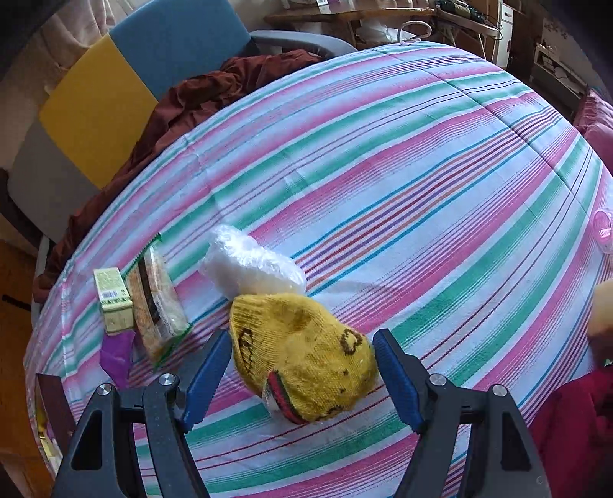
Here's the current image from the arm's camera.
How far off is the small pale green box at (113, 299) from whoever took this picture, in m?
The camera is 0.150m from the small pale green box at (113, 299).
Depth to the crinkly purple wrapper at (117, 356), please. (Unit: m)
Somewhere near 0.142m.
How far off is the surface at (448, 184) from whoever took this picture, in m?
Maybe 0.147m.
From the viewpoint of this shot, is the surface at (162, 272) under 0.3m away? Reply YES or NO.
YES
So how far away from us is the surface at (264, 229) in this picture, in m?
Its depth is about 0.176m.
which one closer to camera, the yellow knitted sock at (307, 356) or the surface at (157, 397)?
The nearer one is the surface at (157, 397).
